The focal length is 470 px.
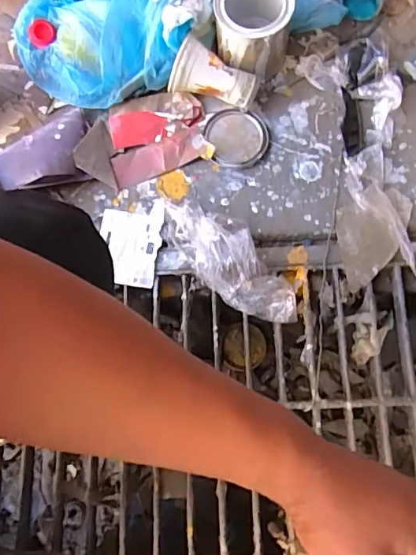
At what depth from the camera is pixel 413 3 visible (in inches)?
27.65

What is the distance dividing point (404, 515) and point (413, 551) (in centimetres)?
1.8

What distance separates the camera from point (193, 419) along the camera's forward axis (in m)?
0.29

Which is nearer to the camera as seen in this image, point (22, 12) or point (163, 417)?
point (163, 417)

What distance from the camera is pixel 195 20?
594mm

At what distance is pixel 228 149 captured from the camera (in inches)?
27.00

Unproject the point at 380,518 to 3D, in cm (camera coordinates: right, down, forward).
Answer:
(10.6, 14.1, 31.6)

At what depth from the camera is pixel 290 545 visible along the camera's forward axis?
2.084 feet

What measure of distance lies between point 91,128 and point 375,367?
531 mm

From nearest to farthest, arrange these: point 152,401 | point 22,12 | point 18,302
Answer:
point 18,302 → point 152,401 → point 22,12

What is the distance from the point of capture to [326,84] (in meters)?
0.70

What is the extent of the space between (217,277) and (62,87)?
373mm

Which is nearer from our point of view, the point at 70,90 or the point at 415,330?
the point at 70,90

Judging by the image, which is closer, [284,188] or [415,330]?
[284,188]

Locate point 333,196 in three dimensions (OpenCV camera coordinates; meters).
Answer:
(0.184, -0.123, 0.674)

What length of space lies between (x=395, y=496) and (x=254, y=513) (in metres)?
0.36

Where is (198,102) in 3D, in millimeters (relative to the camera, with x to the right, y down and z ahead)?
(-14, -275, 694)

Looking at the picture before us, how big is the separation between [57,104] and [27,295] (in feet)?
1.76

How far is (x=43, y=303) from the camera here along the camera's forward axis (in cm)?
25.8

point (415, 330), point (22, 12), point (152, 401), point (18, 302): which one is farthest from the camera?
point (415, 330)

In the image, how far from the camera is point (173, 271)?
0.67 meters

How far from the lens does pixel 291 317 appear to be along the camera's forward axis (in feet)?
2.10

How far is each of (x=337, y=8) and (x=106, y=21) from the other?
1.171 feet
